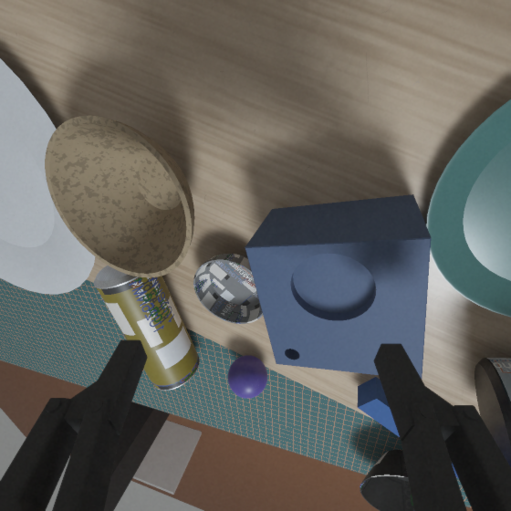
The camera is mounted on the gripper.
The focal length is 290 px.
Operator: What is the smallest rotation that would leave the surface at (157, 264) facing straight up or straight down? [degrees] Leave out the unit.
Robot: 68
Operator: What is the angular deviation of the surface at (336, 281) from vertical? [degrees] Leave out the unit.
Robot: 90
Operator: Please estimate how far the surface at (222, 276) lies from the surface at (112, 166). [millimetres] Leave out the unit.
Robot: 120
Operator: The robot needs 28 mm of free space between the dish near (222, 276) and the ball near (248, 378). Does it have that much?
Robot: Yes
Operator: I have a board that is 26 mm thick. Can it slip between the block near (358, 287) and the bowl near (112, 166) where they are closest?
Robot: Yes
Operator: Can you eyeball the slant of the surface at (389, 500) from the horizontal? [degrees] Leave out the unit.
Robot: 58
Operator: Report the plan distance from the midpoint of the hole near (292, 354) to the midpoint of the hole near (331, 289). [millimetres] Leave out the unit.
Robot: 63
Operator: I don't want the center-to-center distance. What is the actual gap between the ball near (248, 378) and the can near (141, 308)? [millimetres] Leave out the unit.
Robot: 35
